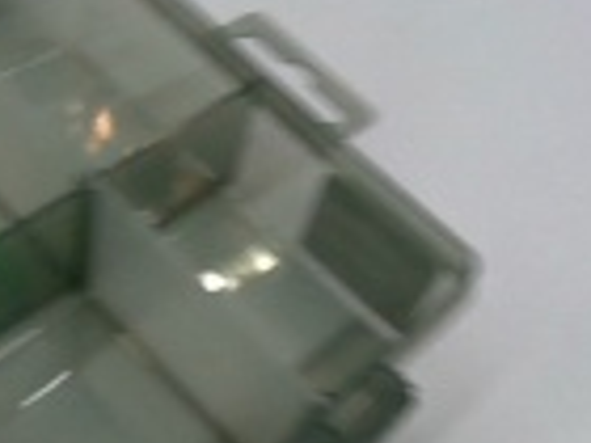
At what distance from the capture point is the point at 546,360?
0.228 metres

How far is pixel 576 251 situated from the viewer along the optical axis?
251mm

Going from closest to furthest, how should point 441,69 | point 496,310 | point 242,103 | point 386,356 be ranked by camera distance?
point 386,356 → point 242,103 → point 496,310 → point 441,69

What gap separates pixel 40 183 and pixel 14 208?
0.79 inches

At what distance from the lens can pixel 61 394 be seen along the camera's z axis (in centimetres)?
19.2

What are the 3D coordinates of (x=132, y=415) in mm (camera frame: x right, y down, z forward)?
(-35, 42, 194)

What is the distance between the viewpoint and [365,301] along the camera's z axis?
0.708 ft

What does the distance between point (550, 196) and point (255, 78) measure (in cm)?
10.1

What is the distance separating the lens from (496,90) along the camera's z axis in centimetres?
28.1

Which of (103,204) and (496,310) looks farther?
(496,310)

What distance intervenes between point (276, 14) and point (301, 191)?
8.3cm

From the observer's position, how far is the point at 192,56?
214mm

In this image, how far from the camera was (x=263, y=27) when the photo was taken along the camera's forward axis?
0.224 meters

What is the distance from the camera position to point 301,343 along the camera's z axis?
21.4cm

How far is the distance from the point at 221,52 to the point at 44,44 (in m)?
0.061

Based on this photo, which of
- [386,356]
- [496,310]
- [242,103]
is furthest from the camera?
[496,310]

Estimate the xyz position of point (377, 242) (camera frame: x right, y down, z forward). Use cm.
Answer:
(1.8, 0.5, 20.2)

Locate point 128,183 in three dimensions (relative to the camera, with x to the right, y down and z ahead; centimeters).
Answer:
(-3.5, -0.8, 19.4)

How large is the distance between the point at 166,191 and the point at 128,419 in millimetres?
52

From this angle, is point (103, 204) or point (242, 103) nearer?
point (103, 204)

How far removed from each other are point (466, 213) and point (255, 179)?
63 millimetres

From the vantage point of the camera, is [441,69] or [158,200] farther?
[441,69]

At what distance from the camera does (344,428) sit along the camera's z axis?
0.167 metres
